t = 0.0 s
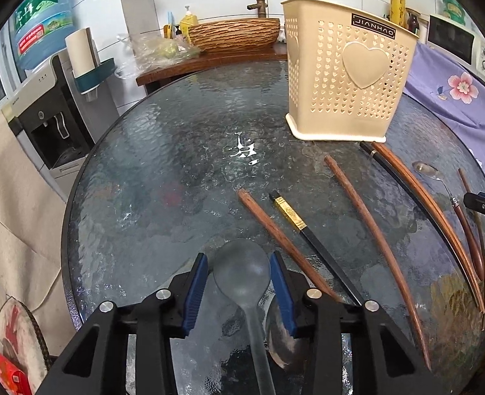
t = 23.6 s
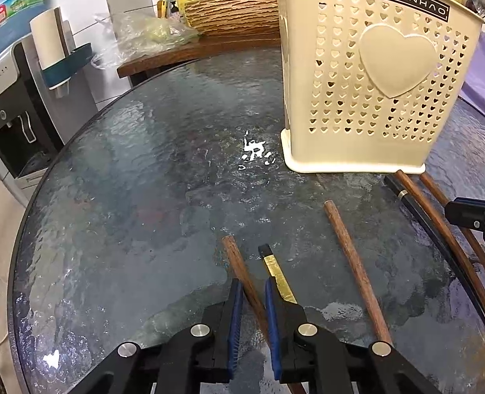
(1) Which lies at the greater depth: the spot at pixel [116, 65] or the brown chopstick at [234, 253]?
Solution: the spot at pixel [116, 65]
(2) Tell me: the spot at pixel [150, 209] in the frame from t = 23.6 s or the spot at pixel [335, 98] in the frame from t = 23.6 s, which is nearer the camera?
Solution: The spot at pixel [335, 98] in the frame from t = 23.6 s is nearer the lens.
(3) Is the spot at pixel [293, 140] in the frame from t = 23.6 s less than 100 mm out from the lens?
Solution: no
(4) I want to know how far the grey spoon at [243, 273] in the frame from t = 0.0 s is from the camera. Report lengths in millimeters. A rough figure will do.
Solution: I'd estimate 118 mm.
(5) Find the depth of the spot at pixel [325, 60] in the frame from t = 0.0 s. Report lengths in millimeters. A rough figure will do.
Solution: 135 mm or so.
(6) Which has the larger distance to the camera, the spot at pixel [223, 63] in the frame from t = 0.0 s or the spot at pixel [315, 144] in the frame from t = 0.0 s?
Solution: The spot at pixel [223, 63] in the frame from t = 0.0 s is more distant.
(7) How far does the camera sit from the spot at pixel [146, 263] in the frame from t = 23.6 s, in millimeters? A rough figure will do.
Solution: I'd estimate 146 mm.
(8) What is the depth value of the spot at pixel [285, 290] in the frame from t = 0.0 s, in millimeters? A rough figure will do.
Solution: I'd say 81 mm.
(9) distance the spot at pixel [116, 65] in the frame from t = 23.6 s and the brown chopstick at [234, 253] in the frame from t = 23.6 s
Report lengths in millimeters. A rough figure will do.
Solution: About 755 mm, straight-line.
